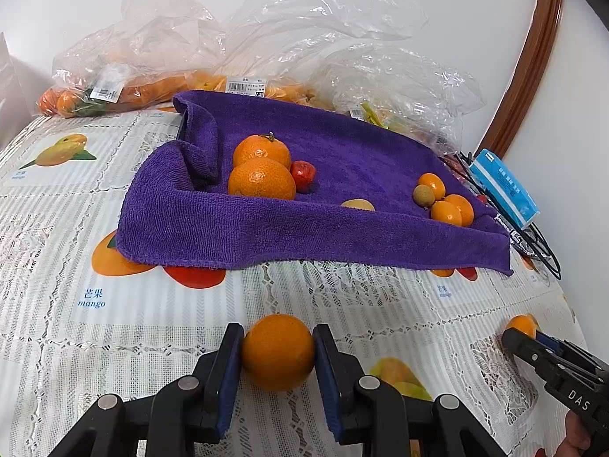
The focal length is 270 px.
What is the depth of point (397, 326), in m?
0.16
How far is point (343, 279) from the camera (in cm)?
17.2
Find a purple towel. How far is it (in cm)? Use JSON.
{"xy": [238, 230], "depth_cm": 13.9}
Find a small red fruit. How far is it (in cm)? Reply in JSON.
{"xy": [303, 175], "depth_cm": 20.0}
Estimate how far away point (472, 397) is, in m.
0.13
